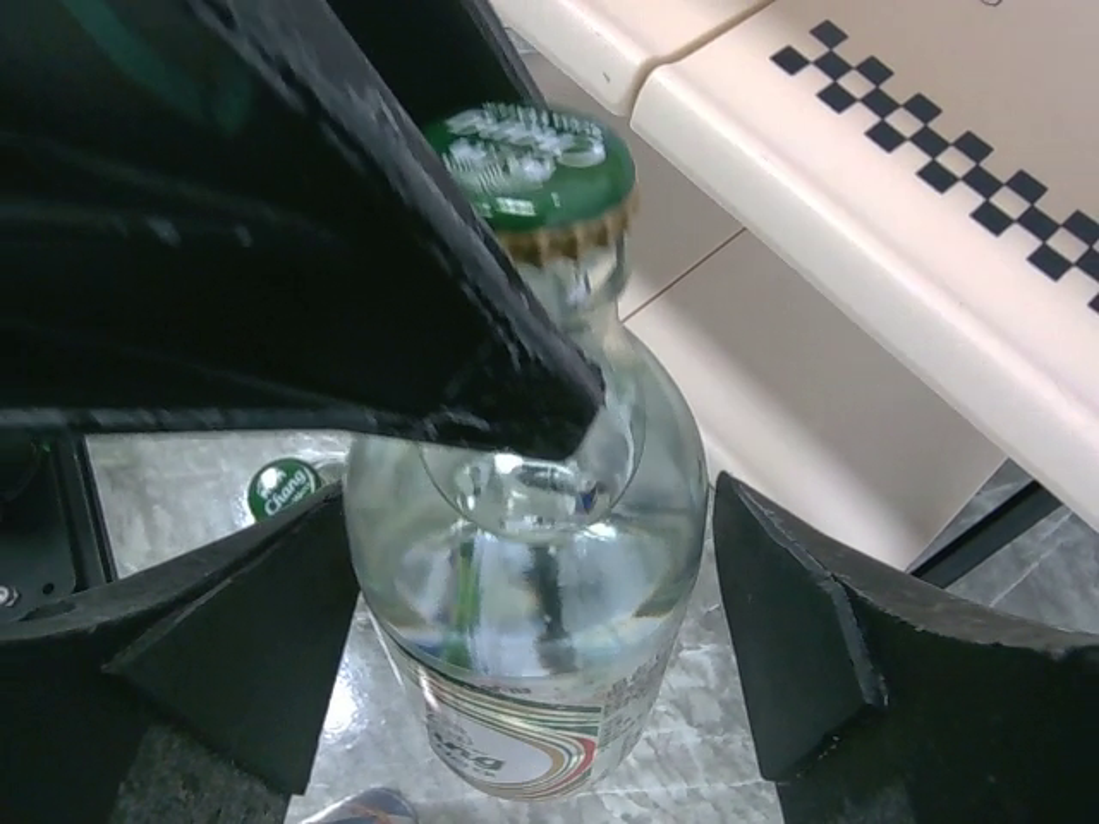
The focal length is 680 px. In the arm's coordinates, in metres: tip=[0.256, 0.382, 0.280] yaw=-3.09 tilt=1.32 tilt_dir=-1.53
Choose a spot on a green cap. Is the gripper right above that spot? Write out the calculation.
Green cap: pixel (543, 172)
Where the gripper would land: (537, 491)
Gap right in the picture ~ 0.000 m
Gap up in the picture ~ 0.005 m
Picture right, in the arm's axes = (cos(yaw), sin(yaw)) = (cos(-3.09), sin(-3.09)) = (-0.999, -0.052)
Picture up, in the arm's axes = (-sin(yaw), cos(yaw)) = (0.052, -0.999)
Move = gap right * picture right + gap up * picture up = 0.000 * (-0.999, -0.052) + 0.005 * (0.052, -0.999) = (0.000, -0.005) m
Goal = tip + move = (0.256, 0.382) + (0.000, -0.005) = (0.256, 0.377) m
Distance to move = sqrt(0.000**2 + (-0.005)**2) = 0.005 m
Lined up (within 0.02 m)? 0.005 < 0.02, so yes
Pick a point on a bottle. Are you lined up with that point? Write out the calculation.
Bottle: pixel (528, 582)
Where the gripper would land: (537, 491)
Gap right in the picture ~ -0.001 m
Gap up in the picture ~ -0.027 m
Picture right, in the arm's axes = (cos(yaw), sin(yaw)) = (cos(-3.09), sin(-3.09)) = (-0.999, -0.052)
Picture up, in the arm's axes = (-sin(yaw), cos(yaw)) = (0.052, -0.999)
Move = gap right * picture right + gap up * picture up = -0.001 * (-0.999, -0.052) + (-0.027) * (0.052, -0.999) = (0.000, 0.027) m
Goal = tip + move = (0.256, 0.382) + (0.000, 0.027) = (0.256, 0.409) m
Distance to move = sqrt(0.000**2 + 0.027**2) = 0.027 m
Lined up (within 0.02 m)? 0.027 >= 0.02, so no
